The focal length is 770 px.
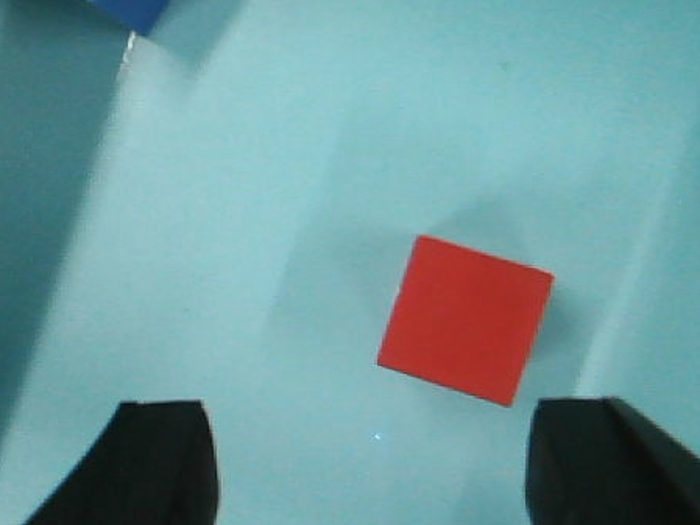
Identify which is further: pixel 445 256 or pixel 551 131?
pixel 551 131

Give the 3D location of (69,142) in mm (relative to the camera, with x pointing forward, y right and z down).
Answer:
(246, -90, -38)

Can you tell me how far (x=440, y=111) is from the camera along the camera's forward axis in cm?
23.4

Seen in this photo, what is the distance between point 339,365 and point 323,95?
0.084 metres

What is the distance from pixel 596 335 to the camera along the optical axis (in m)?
0.231

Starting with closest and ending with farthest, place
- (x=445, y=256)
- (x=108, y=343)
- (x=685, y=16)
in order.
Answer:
(x=445, y=256) < (x=685, y=16) < (x=108, y=343)

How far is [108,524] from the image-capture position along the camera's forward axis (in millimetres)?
85

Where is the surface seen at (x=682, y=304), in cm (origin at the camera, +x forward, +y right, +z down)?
(22.8, 9.8, 1.2)

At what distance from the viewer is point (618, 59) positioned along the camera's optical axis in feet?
0.748

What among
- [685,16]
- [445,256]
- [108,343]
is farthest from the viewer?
[108,343]

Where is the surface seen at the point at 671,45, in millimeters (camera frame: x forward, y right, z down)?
(226, 95, -64)

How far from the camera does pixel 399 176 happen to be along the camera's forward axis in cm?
23.6

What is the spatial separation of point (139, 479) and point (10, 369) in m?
0.179

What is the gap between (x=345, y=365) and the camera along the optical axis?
24.0cm

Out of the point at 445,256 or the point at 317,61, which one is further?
the point at 317,61

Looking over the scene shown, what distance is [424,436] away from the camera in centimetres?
23.7

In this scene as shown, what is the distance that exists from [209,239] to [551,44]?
120 millimetres

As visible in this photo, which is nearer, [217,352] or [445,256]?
[445,256]

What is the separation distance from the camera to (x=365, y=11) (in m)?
0.236

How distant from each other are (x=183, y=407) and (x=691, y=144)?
17.9 cm

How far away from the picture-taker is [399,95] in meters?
0.235

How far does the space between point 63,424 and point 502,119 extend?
0.169 meters

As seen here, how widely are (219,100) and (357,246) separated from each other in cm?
6.4
